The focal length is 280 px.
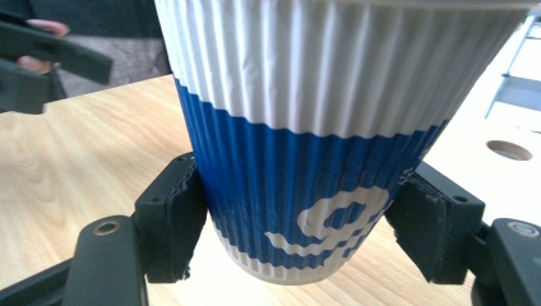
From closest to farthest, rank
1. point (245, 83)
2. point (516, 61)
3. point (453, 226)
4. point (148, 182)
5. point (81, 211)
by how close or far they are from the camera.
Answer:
1. point (245, 83)
2. point (453, 226)
3. point (81, 211)
4. point (148, 182)
5. point (516, 61)

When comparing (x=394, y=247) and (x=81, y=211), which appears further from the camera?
(x=81, y=211)

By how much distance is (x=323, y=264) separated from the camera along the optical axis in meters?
0.078

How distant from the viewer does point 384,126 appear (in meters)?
0.047

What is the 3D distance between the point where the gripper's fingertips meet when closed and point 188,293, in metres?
0.125

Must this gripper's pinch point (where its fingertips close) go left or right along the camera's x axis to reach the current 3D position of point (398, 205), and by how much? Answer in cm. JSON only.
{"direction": "right", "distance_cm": 3.1}

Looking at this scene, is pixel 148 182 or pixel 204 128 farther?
pixel 148 182

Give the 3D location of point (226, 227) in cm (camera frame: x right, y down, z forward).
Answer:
(-1.2, 2.1, 7.7)

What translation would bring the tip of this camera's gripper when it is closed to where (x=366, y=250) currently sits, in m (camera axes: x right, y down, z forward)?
(0.065, 0.068, 0.098)

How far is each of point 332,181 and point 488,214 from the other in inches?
10.51

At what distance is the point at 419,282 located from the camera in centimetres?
18.9

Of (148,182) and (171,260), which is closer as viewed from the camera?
(171,260)

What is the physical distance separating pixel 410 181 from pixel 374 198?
0.024 m

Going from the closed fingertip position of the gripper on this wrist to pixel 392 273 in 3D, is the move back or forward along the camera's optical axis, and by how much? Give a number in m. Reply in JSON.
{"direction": "forward", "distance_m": 0.082}

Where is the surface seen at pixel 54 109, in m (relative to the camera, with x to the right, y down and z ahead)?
(-0.323, -0.065, 0.412)

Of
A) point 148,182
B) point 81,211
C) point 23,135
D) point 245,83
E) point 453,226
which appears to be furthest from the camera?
point 23,135

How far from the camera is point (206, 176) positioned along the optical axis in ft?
0.227

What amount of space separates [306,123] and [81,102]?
49.5 centimetres

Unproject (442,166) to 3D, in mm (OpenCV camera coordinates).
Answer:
(191, 16, 306)

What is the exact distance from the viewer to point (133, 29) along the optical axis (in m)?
1.153

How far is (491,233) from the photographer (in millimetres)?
61

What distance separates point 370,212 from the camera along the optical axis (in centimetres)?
6.6

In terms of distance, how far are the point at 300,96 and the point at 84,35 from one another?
1304mm

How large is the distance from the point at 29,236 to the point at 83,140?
0.492ft

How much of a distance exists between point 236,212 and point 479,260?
0.057m

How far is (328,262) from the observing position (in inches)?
3.05

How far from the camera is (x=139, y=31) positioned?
1.174 metres
